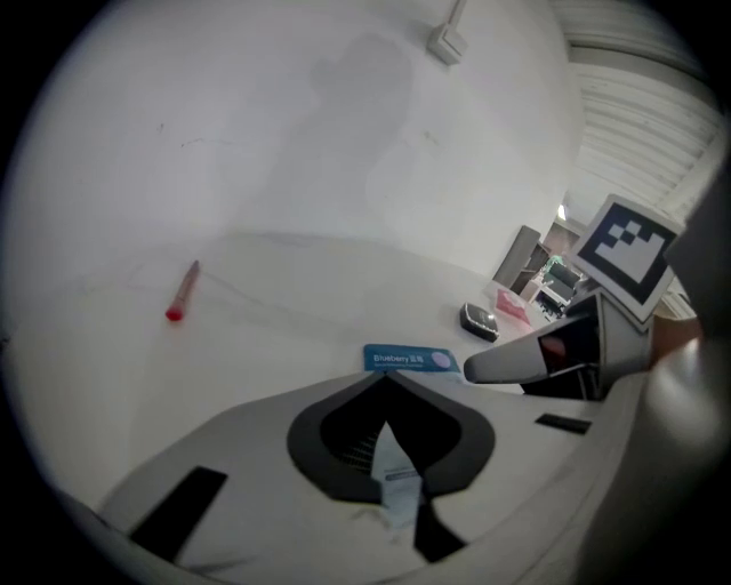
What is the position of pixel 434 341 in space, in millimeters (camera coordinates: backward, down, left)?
(-213, 68, -81)

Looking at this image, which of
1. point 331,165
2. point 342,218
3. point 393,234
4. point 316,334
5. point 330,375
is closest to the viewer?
point 330,375

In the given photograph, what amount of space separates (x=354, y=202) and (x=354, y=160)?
9.6 cm

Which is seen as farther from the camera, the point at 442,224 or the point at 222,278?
the point at 442,224

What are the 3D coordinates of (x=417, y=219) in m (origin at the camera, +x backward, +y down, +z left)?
(-0.484, -0.206, -0.135)

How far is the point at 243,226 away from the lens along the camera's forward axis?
0.954 ft

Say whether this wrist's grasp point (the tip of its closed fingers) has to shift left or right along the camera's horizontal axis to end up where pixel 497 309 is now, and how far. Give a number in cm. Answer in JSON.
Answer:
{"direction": "right", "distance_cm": 28.1}

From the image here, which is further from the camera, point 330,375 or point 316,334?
point 316,334

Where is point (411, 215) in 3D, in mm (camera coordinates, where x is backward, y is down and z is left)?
(-468, -213, -114)

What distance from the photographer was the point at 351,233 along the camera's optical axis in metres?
0.421

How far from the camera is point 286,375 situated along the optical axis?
0.410ft

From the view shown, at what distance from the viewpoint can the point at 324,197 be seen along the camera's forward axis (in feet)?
1.131

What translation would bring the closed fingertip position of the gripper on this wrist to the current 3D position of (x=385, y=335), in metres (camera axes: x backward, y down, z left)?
(-0.088, 0.001, -0.008)

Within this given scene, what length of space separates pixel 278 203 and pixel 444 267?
46.1 cm

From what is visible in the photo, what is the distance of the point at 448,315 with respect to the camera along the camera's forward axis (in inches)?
10.77

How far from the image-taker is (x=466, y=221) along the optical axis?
56.4 cm

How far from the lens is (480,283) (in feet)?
1.536

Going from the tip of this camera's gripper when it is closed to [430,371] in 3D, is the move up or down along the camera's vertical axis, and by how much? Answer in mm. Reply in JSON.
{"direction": "down", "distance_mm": 32}

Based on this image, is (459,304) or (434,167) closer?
(459,304)

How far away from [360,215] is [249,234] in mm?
256

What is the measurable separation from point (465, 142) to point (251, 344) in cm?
66.8

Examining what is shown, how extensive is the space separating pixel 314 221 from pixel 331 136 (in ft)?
0.603

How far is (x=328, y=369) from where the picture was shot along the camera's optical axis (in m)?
0.142

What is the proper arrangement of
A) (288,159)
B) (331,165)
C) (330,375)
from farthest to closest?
(331,165) > (288,159) > (330,375)

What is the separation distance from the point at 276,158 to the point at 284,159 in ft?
0.051

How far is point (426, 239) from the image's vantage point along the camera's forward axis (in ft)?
1.751

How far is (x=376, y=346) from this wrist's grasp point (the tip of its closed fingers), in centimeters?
6.6
